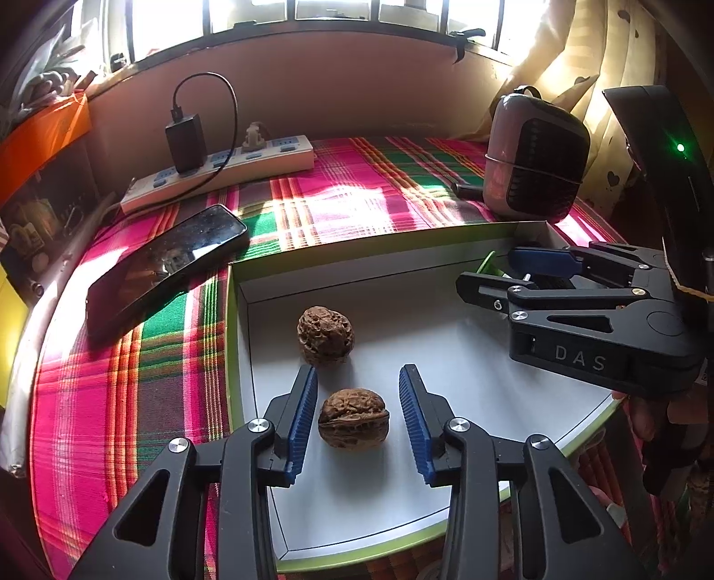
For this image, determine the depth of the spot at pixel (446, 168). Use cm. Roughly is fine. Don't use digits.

thirty-two centimetres

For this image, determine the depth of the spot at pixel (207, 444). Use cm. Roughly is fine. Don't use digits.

seven centimetres

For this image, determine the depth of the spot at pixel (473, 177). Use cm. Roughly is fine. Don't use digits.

thirty-one centimetres

